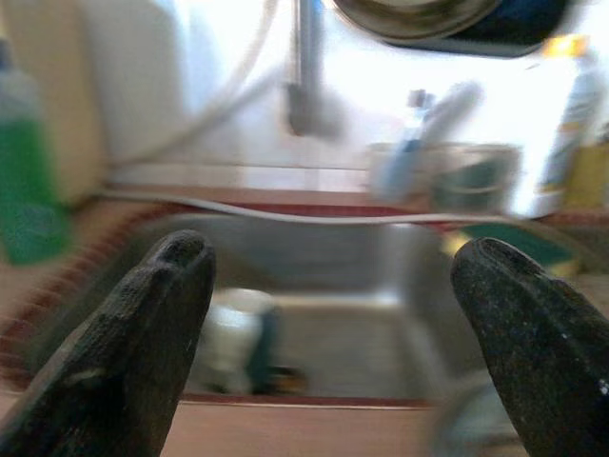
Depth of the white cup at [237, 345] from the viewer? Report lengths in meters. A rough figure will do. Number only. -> 0.42
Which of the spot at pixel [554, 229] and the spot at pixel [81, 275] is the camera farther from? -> spot at pixel [554, 229]
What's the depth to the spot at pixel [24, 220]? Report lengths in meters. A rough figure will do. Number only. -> 0.34
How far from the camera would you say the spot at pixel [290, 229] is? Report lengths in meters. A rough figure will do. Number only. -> 0.53
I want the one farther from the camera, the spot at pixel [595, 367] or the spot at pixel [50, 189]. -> spot at pixel [50, 189]
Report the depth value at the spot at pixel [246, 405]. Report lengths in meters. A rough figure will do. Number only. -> 0.23
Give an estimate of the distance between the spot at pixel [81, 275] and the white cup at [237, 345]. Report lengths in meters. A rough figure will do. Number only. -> 0.17
